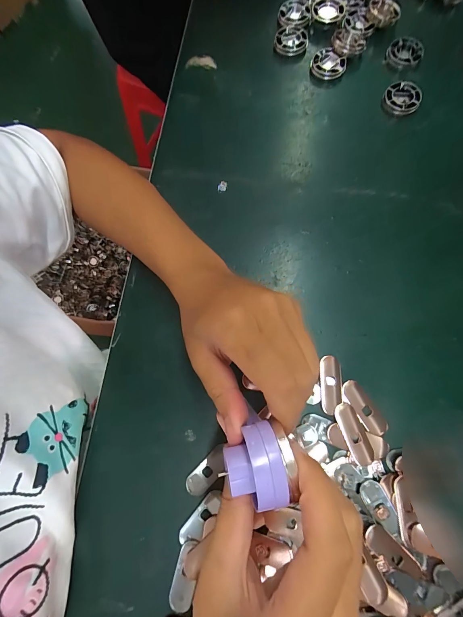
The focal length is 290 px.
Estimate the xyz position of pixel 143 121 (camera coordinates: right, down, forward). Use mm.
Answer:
(-261, -552, 869)

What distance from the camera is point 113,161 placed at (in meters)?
0.293

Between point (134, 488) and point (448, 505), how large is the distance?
0.862 ft

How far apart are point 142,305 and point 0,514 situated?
0.182 meters

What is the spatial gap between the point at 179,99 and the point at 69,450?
39.0cm

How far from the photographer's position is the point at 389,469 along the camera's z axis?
245 mm

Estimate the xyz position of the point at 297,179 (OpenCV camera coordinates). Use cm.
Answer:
(7.1, -14.0, 31.9)

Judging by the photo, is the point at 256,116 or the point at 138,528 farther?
the point at 256,116

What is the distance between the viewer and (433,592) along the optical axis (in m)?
0.219

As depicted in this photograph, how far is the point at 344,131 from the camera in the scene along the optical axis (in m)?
0.344

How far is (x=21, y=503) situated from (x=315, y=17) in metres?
0.580

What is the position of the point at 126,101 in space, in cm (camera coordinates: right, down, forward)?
(-29.1, -57.6, 81.7)

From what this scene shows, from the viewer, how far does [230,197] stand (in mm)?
321

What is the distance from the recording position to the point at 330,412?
25.8cm

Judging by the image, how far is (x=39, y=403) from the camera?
0.225 meters

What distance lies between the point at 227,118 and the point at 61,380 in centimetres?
33.6

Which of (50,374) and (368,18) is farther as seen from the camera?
(368,18)

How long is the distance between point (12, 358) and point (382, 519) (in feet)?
1.013

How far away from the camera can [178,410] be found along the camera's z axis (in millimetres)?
268

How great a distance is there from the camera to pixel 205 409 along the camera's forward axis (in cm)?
26.5

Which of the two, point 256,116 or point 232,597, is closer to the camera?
point 232,597

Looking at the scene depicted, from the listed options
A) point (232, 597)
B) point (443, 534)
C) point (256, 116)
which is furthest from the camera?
point (256, 116)

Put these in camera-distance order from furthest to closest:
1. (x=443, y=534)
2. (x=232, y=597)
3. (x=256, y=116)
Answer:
1. (x=256, y=116)
2. (x=443, y=534)
3. (x=232, y=597)
